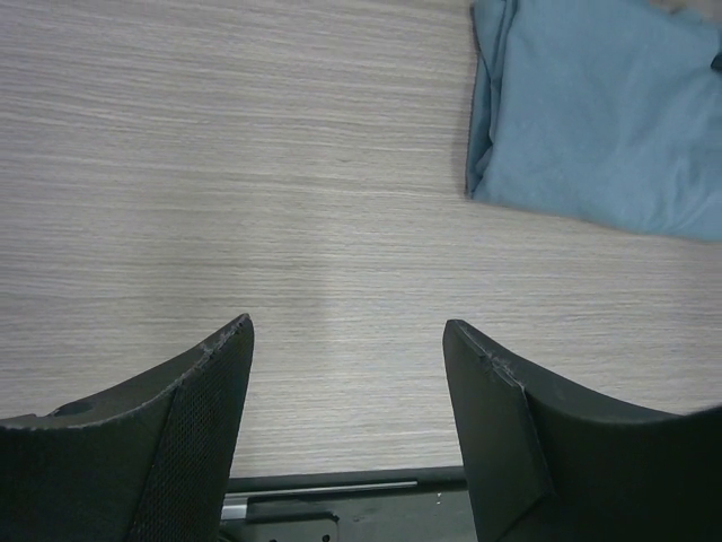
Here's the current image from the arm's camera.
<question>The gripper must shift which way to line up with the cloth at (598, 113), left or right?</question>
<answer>Right</answer>
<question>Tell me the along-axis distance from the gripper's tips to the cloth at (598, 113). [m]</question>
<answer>0.248 m</answer>
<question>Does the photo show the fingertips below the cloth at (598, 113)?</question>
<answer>Yes</answer>
